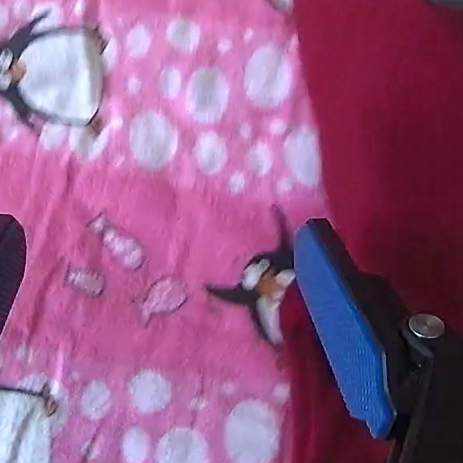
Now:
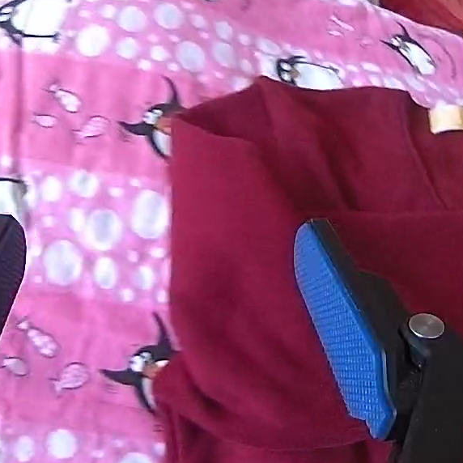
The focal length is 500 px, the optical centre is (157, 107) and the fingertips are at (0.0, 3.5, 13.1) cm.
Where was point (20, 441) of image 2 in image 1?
[91, 390]
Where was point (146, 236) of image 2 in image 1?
[262, 105]
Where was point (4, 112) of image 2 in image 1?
out of view
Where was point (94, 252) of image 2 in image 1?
[194, 125]
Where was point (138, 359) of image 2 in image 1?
[253, 271]
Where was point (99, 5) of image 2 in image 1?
out of view
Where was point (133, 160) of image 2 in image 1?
[244, 8]
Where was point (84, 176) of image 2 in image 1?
[182, 25]
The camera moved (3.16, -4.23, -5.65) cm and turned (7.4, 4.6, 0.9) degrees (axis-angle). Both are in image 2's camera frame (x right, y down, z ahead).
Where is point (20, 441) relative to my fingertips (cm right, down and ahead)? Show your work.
Same point in image 1: (91, 390)
Lens distortion: too large to triangulate
Estimated depth ~ 18.4 cm
Right of the camera ~ -6.2 cm
Down from the camera ~ 15.2 cm
Offset = (right, down, depth) - fingertips = (-6.2, 15.2, 18.4) - (0.0, 3.5, 13.1) = (-6.2, 11.7, 5.3) cm
Is that point where the fingertips would close? no
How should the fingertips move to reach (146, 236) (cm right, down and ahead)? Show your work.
Same point in image 1: (262, 105)
Lens distortion: small
With the camera's turn undone = (262, 105) rotated by (-7.4, -4.6, -0.9) degrees = (222, 168)
Disparity in x = 222 - 146 = 76 px
Pixels from centre = 222 - 157 = 65 px
Depth = (focal length * move right - pixels from centre * move ahead) / disparity = (500 * 3.16 - 65 * (-5.65)) / 76 = (1580 - (-367.25)) / 76 = 1947.25 / 76 = 25.6 cm
Right of the camera ~ -0.6 cm
Down from the camera ~ 6.8 cm
Offset = (right, down, depth) - fingertips = (-0.6, 6.8, 25.6) - (0.0, 3.5, 13.1) = (-0.6, 3.3, 12.5) cm
Is that point where the fingertips would close? no
